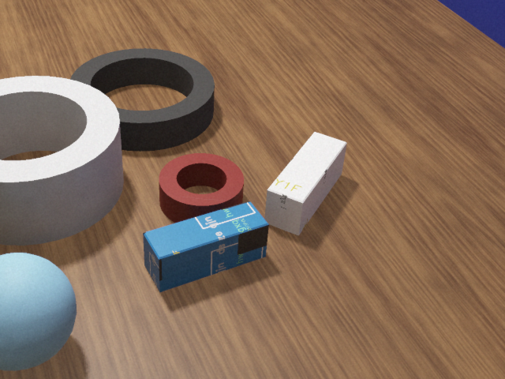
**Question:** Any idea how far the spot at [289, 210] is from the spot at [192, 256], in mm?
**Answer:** 73 mm

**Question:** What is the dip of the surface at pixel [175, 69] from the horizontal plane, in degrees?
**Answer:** 90°

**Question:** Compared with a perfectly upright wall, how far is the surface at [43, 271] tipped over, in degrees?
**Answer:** 55°

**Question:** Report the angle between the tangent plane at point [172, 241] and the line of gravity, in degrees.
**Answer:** 90°

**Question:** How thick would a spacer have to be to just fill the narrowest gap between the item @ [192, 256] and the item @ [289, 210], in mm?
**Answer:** 15 mm

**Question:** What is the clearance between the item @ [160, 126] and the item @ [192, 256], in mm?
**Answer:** 103 mm

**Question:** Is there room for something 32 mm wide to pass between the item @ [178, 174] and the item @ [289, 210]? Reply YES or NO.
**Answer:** NO

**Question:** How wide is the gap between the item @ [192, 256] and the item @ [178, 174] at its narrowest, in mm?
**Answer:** 13 mm

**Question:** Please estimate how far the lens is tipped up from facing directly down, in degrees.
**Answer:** 51°

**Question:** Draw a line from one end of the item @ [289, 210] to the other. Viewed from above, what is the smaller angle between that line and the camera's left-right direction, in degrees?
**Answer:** 63°

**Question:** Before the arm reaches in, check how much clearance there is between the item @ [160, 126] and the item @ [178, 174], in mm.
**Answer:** 36 mm

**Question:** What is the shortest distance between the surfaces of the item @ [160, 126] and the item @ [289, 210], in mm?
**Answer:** 84 mm

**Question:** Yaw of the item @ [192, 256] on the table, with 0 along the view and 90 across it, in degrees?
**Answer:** 59°

